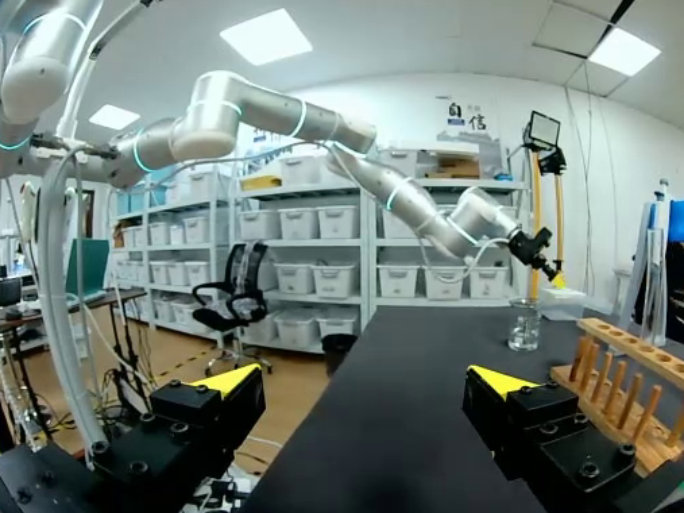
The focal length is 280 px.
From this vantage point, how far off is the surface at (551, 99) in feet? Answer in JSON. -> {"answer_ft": 6.3}
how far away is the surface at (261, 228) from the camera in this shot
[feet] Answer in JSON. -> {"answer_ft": 7.2}
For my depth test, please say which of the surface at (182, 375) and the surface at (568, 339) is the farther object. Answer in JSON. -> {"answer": "surface at (182, 375)"}
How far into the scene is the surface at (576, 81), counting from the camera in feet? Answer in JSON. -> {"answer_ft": 5.5}
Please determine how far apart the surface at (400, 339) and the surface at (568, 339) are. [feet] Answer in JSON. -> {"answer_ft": 1.1}
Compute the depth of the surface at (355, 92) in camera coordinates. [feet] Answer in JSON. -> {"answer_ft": 8.1}
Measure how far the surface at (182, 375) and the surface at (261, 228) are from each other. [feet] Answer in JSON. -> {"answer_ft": 4.3}
